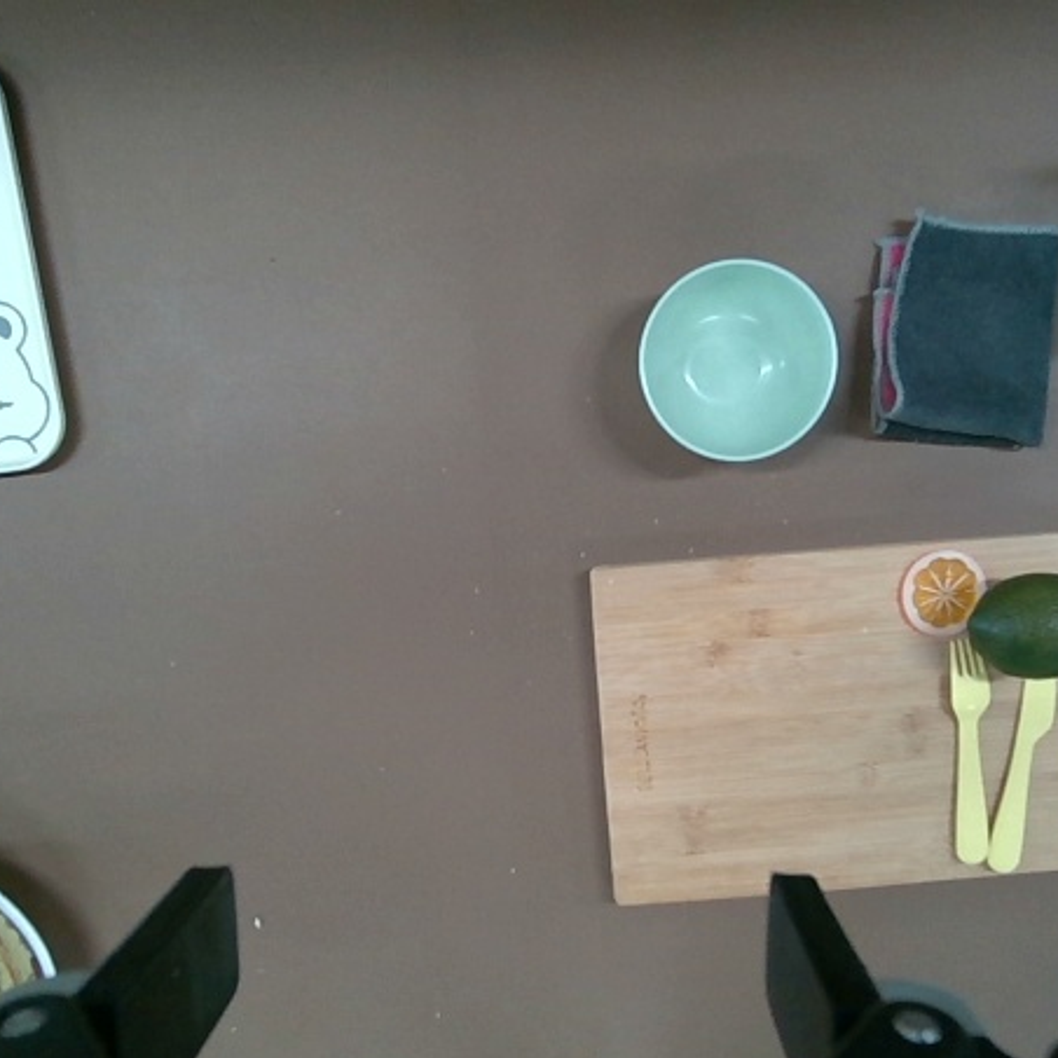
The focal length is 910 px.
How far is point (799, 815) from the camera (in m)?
0.62
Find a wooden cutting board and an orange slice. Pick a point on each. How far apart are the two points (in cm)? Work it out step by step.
Wooden cutting board: at (775, 703), depth ≈ 61.2 cm
Orange slice: at (942, 584), depth ≈ 59.7 cm
Gap in the image plane ≈ 13.4 cm
Depth gap = 61.2 − 59.7 = 1.5 cm
Straight-line distance = √(gap in the image plane² + depth gap²) = √(13.4² + 1.5²) = 13.5 cm
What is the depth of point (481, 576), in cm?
61.7
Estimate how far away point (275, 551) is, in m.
0.62
